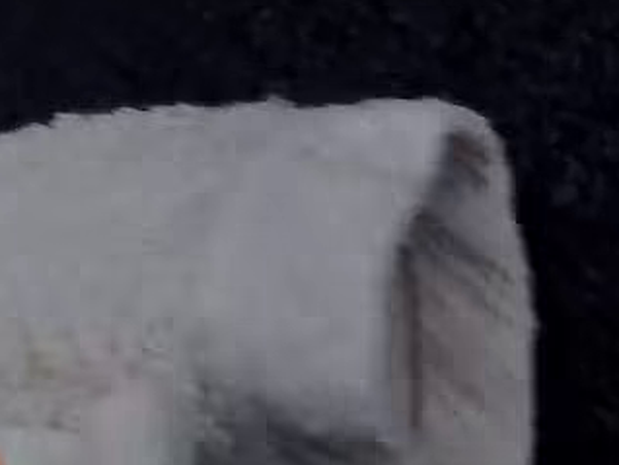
From the camera's viewpoint, the closer of the surface at 41,74 and the surface at 36,298 is the surface at 36,298.
The distance between the lens and the surface at 596,100 is 12.8 centimeters.
The surface at 129,300 appears at a camera distance of 11.1 centimeters.
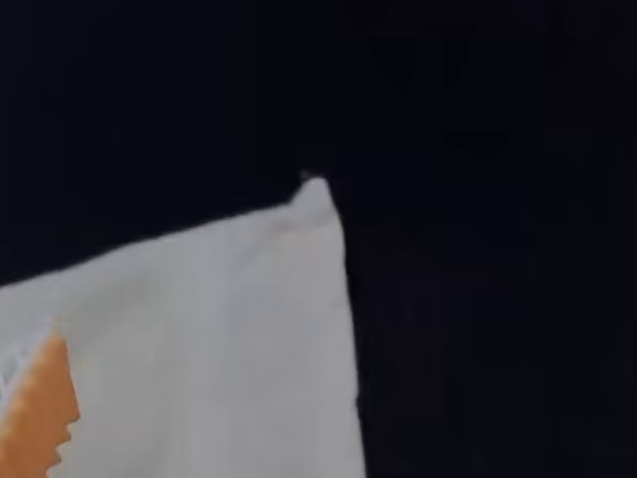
From the camera's viewpoint, the closer of the surface at 531,99 and the surface at 185,424 is the surface at 185,424.
The distance between the lens and the surface at 510,399 is 34.3 centimeters.
The surface at 185,14 appears at a camera distance of 56.5 centimeters.
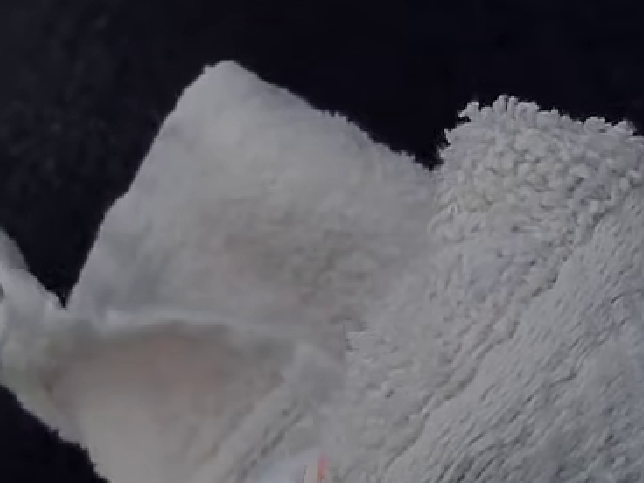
From the camera's viewpoint, the closer of the surface at 18,412 and the surface at 238,189 is the surface at 238,189.
The distance between the lens and the surface at 378,160 is 16.5 centimeters.
The surface at 317,240 appears at a camera distance of 16.0 centimeters.
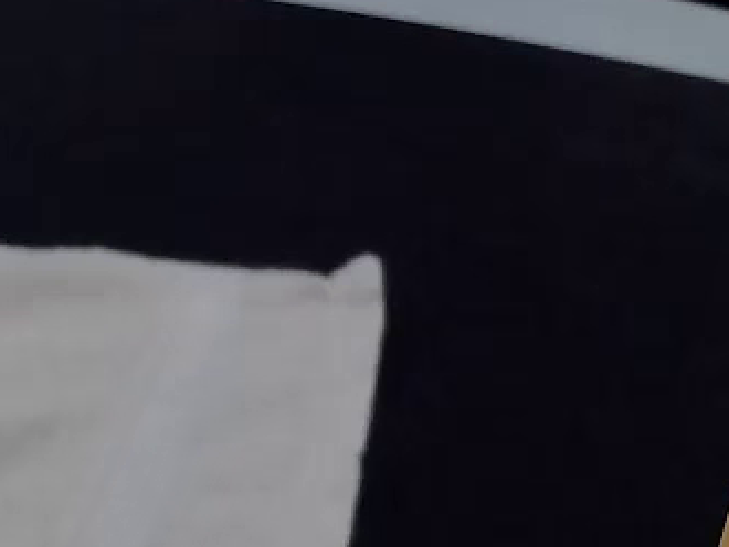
From the camera's viewpoint, the closer of the surface at 62,532 and the surface at 544,16 is the surface at 62,532.
The distance between the lens and the surface at 462,281 is 54.8 centimeters.
The surface at 610,442 appears at a camera distance of 45.6 centimeters.
